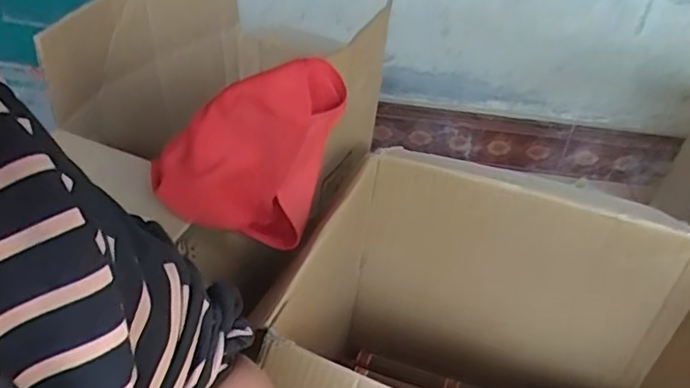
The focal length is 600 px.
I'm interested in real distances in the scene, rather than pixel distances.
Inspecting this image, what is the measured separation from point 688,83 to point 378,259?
0.90m

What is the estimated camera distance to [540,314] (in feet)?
2.56

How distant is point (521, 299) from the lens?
0.78 m

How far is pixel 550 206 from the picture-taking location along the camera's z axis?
0.70m

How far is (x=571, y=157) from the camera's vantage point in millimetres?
1389

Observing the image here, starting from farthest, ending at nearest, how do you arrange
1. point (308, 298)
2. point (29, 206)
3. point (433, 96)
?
point (433, 96) → point (308, 298) → point (29, 206)

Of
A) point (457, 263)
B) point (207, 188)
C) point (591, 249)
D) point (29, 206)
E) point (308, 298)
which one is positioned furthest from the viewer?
point (308, 298)

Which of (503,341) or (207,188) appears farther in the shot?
(503,341)

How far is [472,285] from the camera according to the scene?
798mm

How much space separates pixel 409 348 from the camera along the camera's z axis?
90.7cm

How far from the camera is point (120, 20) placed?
858mm

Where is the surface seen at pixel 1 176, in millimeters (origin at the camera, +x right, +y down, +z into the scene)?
(-105, -5, 184)

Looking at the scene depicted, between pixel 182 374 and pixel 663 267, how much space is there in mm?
599

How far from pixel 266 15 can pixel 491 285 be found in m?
0.86

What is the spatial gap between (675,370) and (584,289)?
0.479ft

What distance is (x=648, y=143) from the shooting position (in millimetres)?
1325

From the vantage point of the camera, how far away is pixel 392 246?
0.82m

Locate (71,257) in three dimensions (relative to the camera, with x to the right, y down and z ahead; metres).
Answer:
(-0.088, 0.020, 0.193)

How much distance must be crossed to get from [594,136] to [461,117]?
12.52 inches

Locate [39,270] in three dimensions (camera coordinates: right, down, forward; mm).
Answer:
(-97, 24, 190)

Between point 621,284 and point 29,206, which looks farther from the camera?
point 621,284

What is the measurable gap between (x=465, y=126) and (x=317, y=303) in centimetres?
62.3

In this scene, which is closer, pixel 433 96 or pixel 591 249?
pixel 591 249
